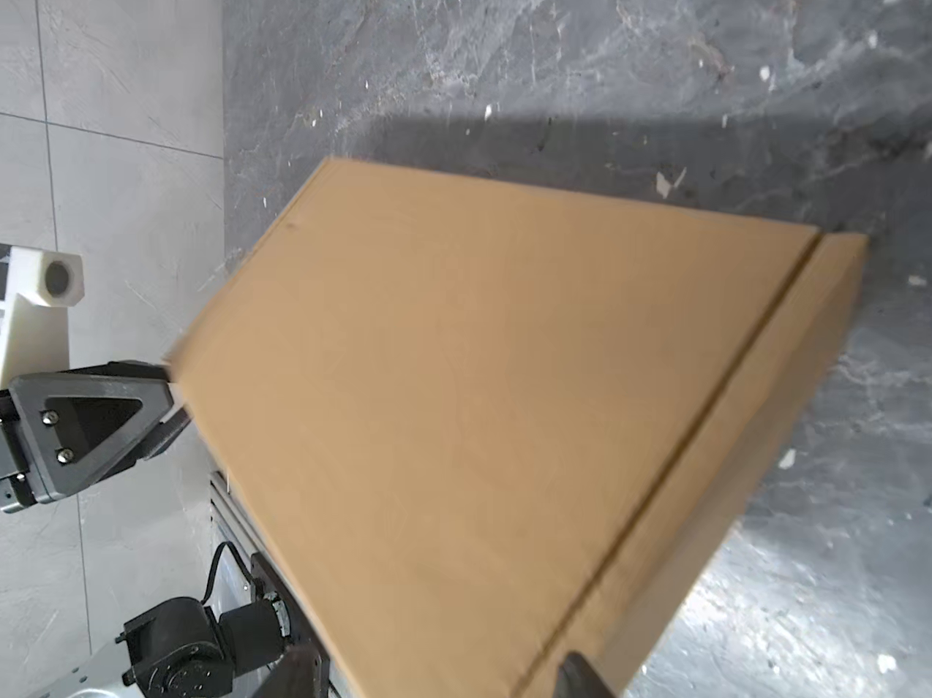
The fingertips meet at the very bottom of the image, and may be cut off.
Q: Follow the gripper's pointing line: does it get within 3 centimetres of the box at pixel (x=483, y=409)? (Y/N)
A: Y
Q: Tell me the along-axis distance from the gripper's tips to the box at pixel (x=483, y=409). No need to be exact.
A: about 9 centimetres
